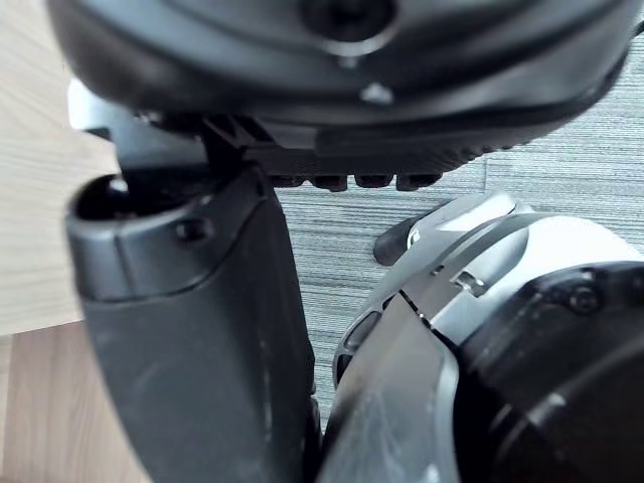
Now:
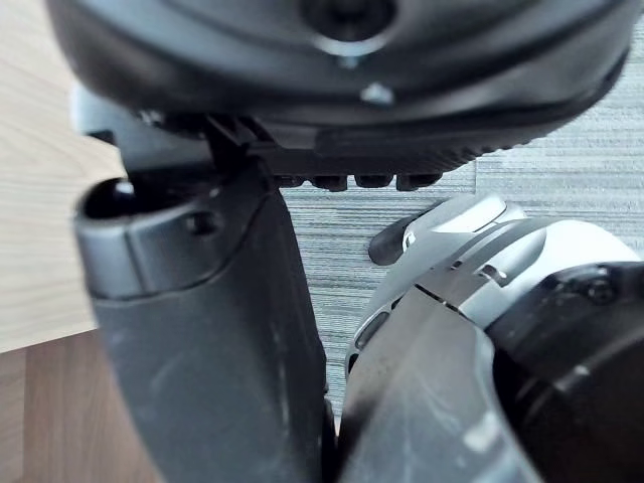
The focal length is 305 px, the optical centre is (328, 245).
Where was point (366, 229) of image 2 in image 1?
[372, 228]
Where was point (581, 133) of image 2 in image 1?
[592, 140]
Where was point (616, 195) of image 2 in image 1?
[625, 203]
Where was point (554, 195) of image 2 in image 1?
[564, 201]
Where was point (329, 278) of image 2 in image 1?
[332, 277]
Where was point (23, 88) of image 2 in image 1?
[28, 60]
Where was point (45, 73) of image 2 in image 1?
[52, 47]
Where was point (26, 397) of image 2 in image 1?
[10, 390]
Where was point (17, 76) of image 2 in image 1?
[22, 48]
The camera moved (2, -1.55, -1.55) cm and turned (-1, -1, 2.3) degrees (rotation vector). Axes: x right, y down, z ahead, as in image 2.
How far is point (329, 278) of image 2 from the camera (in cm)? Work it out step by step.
Same point in image 1: (332, 277)
Lens distortion: small
Without the rotation = (332, 277) rotated by (1, 1, -2.3) degrees = (338, 271)
Shift in x = 338 - 329 = 9 px, too small to triangulate
Estimated depth ~ 66.8 cm
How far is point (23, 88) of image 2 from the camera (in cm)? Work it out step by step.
Same point in image 1: (28, 60)
Lens distortion: too large to triangulate
Estimated depth ~ 35.6 cm
